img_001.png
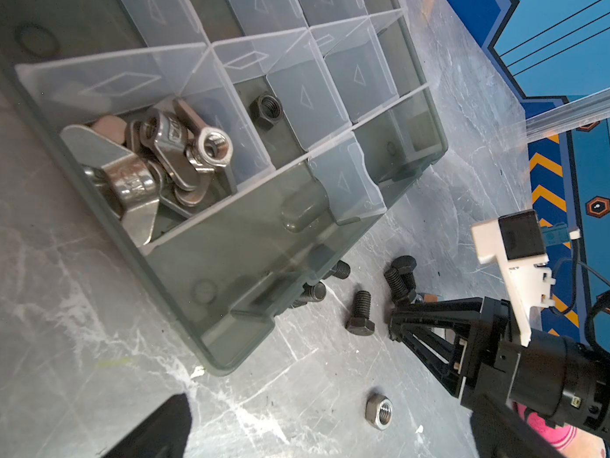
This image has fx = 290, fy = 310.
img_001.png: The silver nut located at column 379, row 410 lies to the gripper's right.
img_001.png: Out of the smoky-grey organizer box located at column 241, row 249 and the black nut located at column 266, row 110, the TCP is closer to the smoky-grey organizer box.
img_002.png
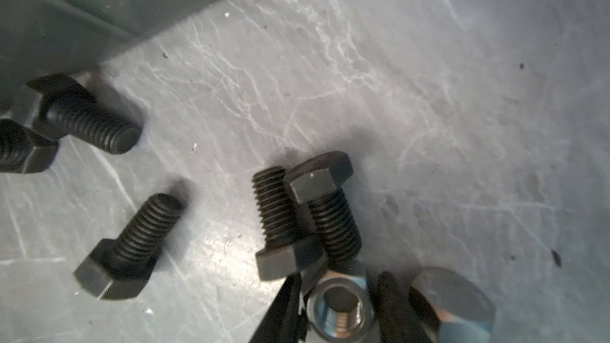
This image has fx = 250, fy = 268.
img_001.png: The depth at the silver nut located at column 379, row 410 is 0.259 meters.
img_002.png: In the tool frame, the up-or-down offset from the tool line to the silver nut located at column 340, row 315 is 0.006 meters down.
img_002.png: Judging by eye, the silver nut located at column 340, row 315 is 0.091 meters from the camera.
